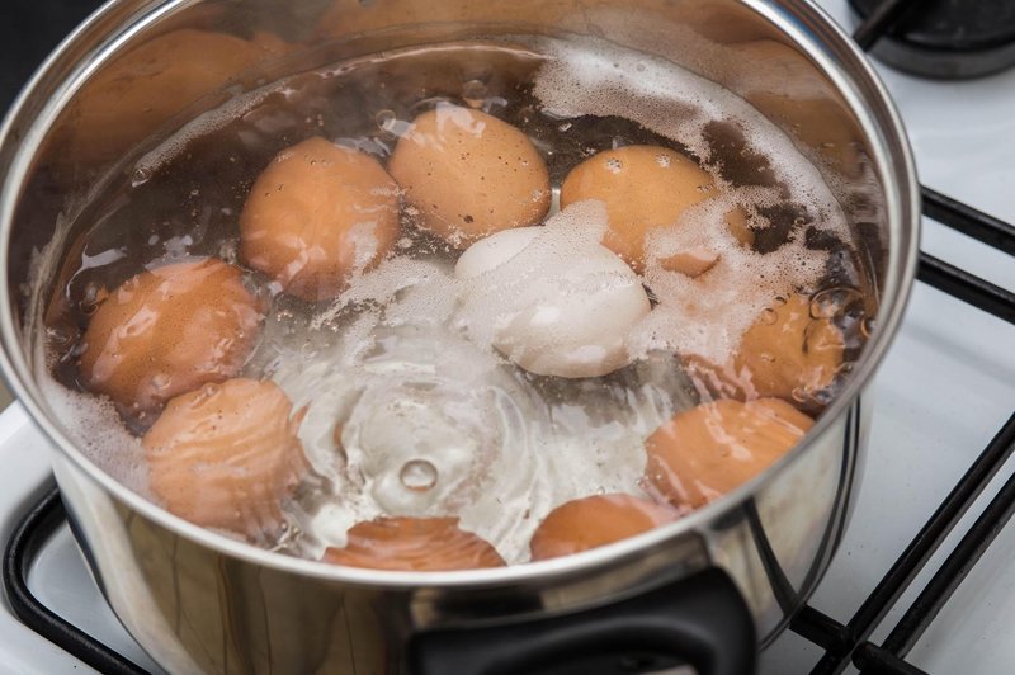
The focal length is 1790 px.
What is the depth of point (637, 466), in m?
0.492
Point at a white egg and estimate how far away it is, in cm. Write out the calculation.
Position in the image: (553, 300)
Opposite edges: (462, 256), (627, 333)
Span in pixels = √((627 - 462)² + (333 - 256)²) = 182 px
Physical span ≈ 5.3 cm
Distance from the camera = focal length · physical span / span in pixels = 1790 · 5.3 / 182 = 52.1 cm
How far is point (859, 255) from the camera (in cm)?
52.6
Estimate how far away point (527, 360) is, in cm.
51.6
